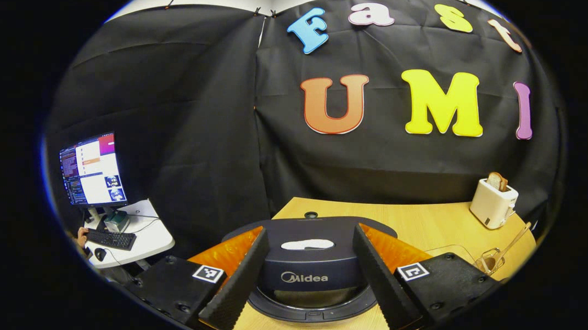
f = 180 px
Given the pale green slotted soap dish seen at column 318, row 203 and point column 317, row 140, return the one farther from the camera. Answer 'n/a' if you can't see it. n/a
How far back from the lens is point column 403, row 215? Roughly 53.6 cm.
how far away is the rice cooker seen at column 312, row 264 from the camera in this shot
Answer 'n/a' if you can't see it. Roughly 11.2 cm.
Quick one: depth of point column 223, row 66? Roughly 69.6 cm.
